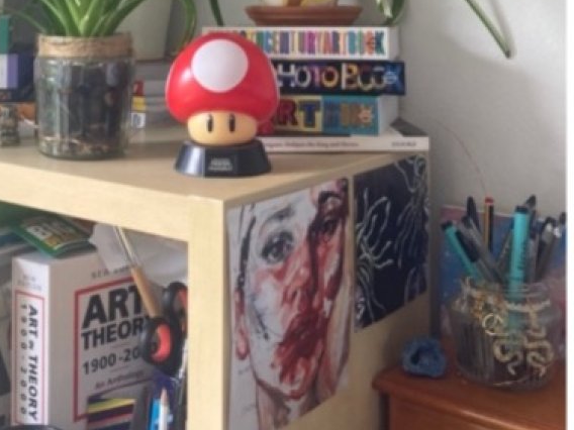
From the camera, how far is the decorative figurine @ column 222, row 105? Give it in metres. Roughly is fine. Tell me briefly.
The decorative figurine @ column 222, row 105 sits about 1.1 metres away.
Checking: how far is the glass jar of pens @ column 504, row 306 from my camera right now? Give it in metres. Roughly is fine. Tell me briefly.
Roughly 1.1 metres.
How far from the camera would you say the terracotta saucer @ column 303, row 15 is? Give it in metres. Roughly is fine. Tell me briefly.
Its depth is about 1.2 metres.
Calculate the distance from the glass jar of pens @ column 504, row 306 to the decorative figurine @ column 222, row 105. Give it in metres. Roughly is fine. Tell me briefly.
Looks like 0.3 metres.
